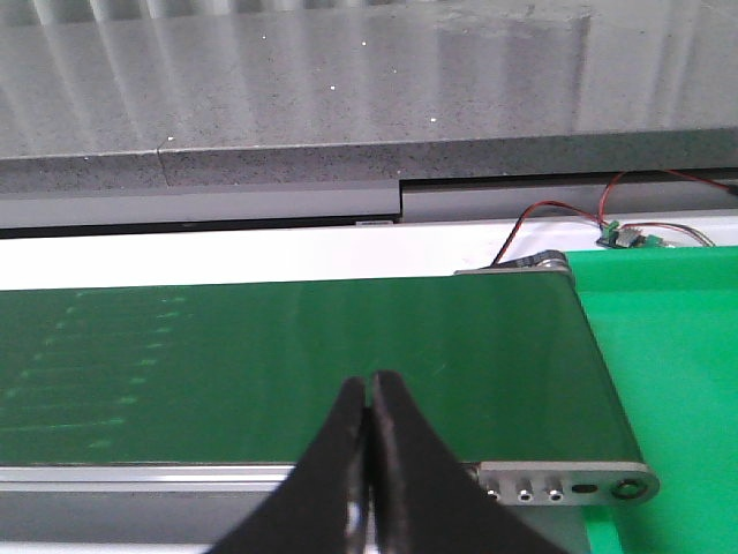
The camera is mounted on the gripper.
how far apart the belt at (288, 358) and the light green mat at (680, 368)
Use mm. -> 265
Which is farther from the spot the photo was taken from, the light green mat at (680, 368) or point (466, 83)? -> point (466, 83)
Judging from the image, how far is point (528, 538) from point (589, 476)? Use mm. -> 226
